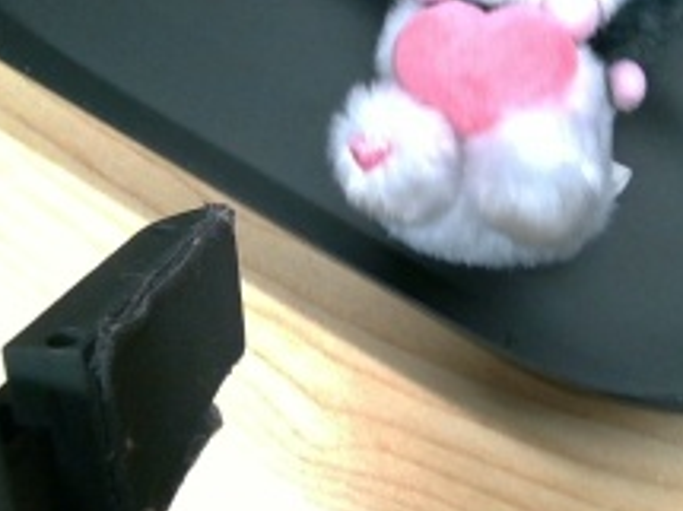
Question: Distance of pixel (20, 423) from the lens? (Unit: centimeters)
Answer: 7 cm.

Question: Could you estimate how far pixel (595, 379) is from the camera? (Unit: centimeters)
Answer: Maybe 15 cm.

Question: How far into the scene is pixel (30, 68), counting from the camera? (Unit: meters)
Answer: Somewhere near 0.19 m.

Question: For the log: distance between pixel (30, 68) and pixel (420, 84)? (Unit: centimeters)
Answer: I get 11 cm.

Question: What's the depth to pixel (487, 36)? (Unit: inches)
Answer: Maybe 5 in.

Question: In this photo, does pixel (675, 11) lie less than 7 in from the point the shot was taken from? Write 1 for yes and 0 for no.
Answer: 1

